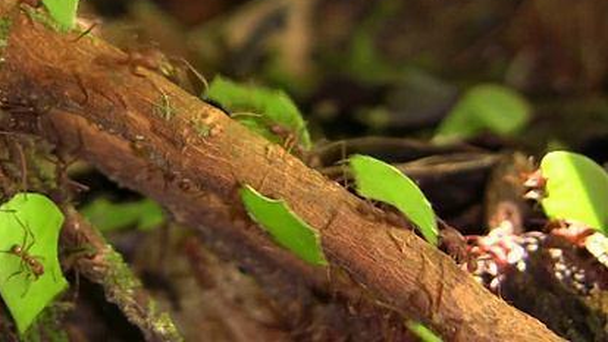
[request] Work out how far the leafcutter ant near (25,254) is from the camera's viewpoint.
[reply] Its depth is about 6.5 in.
